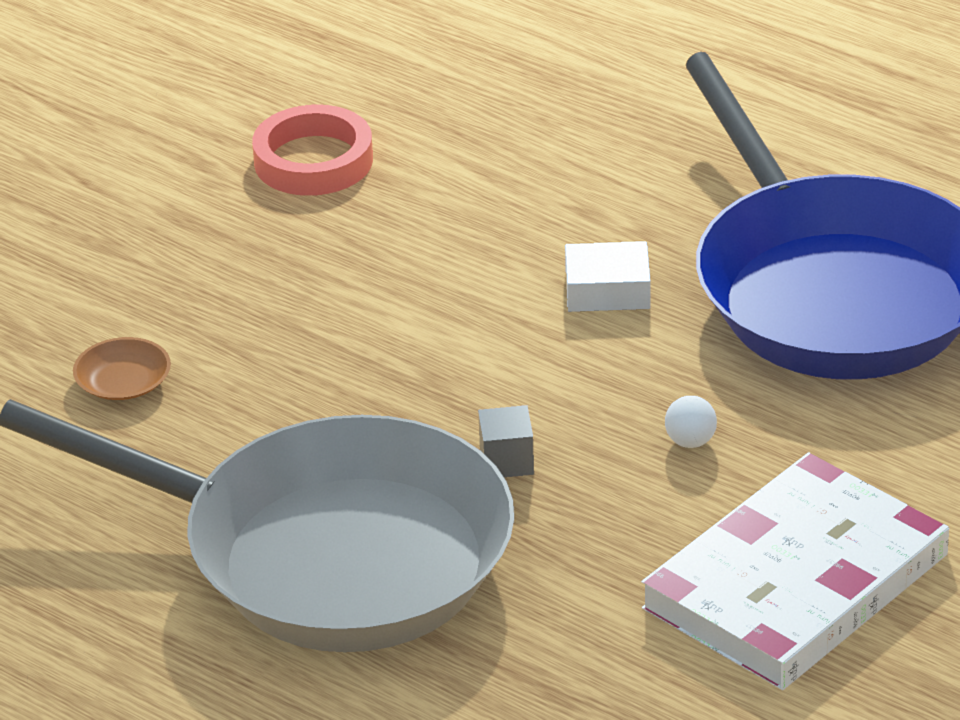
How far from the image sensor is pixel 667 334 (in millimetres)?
2795

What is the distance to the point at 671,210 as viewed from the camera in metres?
2.929

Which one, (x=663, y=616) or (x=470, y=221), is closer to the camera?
(x=663, y=616)

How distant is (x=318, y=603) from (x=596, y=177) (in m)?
0.577

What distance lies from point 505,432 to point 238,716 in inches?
12.86

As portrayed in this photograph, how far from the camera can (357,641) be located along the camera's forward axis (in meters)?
2.495

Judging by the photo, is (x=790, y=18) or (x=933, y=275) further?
(x=790, y=18)

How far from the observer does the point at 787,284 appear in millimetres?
2836

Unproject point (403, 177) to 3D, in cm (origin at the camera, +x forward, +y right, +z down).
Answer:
(298.0, -6.5, -15.6)

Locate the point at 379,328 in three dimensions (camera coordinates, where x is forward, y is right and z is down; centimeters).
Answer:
(281.4, -8.1, -2.5)

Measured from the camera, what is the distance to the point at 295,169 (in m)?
2.952

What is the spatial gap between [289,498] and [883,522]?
44.8cm

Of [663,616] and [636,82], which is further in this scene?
[636,82]

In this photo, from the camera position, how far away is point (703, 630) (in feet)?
8.215

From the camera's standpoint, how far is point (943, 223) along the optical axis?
9.348 feet

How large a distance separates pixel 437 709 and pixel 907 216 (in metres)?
0.664

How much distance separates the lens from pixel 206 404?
108.07 inches
